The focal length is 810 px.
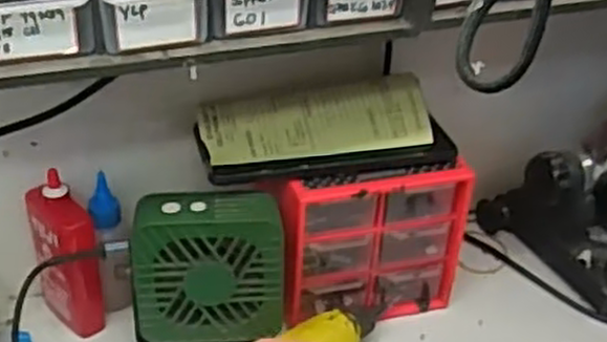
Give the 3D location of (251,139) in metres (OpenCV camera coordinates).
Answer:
(-0.035, -0.021, 0.538)

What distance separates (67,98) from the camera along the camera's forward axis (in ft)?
1.70

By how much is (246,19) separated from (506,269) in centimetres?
34.0

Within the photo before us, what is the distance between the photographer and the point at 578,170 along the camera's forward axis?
24.16 inches

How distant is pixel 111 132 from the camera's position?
550mm

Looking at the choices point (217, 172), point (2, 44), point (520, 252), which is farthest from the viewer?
point (520, 252)

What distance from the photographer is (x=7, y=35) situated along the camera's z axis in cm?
37.5

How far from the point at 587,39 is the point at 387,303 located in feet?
0.97

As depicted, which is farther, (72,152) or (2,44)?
(72,152)

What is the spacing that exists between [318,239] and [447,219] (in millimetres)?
94

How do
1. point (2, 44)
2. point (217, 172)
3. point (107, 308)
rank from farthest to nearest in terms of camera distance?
point (107, 308), point (217, 172), point (2, 44)

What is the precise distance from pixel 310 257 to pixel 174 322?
108 millimetres

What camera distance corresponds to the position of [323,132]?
545mm

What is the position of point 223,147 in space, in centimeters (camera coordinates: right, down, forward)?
(-5.3, -1.6, 53.3)

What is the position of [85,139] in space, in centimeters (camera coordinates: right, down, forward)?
(-14.8, -2.2, 54.5)

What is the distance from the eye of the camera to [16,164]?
53.5 cm

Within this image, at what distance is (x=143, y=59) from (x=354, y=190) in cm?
18.1

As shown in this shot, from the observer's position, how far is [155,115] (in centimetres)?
55.6

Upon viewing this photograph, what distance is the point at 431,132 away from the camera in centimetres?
55.4

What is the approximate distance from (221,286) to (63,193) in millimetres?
120

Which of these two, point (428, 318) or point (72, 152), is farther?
point (428, 318)

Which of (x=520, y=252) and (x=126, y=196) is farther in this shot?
(x=520, y=252)

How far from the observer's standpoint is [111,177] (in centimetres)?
55.9
